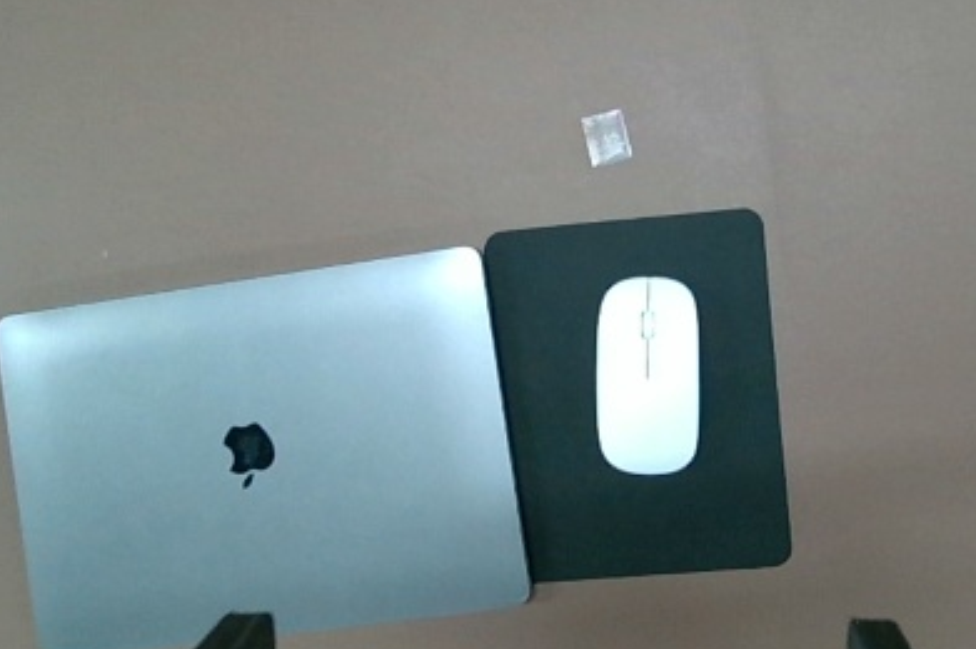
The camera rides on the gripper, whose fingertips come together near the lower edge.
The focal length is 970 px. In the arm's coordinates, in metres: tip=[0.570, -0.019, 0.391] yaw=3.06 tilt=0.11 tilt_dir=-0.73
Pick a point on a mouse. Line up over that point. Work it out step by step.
Mouse: pixel (647, 340)
Where the gripper would land: (667, 367)
Offset right in the image: about -0.010 m
Offset up in the image: about 0.015 m
Image right, in the arm's axes = (cos(yaw), sin(yaw)) = (cos(3.06), sin(3.06)) = (-0.997, 0.082)
Image up, in the arm's axes = (-sin(yaw), cos(yaw)) = (-0.082, -0.997)
Move = offset right * image right + offset up * image up = -0.010 * (-0.997, 0.082) + 0.015 * (-0.082, -0.997) = (0.009, -0.016) m
New position = tip + move = (0.570, -0.019) + (0.009, -0.016) = (0.579, -0.035) m
Distance to move = sqrt(0.009^2 + (-0.016)^2) = 0.018 m
Lined up before moving (within 0.02 m)? 0.018 < 0.02, so yes
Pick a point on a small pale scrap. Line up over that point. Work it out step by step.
Small pale scrap: pixel (602, 128)
Where the gripper would land: (667, 367)
Offset right in the image: about -0.034 m
Offset up in the image: about 0.138 m
Image right, in the arm's axes = (cos(yaw), sin(yaw)) = (cos(3.06), sin(3.06)) = (-0.997, 0.082)
Image up, in the arm's axes = (-sin(yaw), cos(yaw)) = (-0.082, -0.997)
Move = offset right * image right + offset up * image up = -0.034 * (-0.997, 0.082) + 0.138 * (-0.082, -0.997) = (0.023, -0.140) m
New position = tip + move = (0.570, -0.019) + (0.023, -0.140) = (0.593, -0.159) m
Distance to move = sqrt(0.023^2 + (-0.140)^2) = 0.142 m
Lined up before moving (within 0.02 m)? 0.142 >= 0.02, so no
